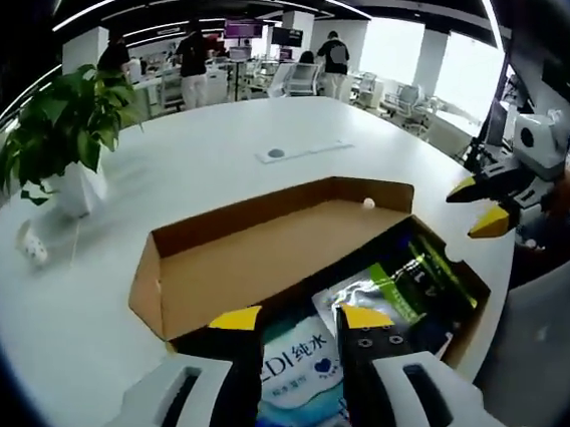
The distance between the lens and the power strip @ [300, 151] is 52.0cm.
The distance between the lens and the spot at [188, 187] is 38.6cm.
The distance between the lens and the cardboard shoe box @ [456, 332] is 13.4cm.
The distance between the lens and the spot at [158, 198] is 35.8cm.
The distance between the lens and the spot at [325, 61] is 289.4cm.
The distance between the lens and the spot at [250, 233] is 27.9cm.
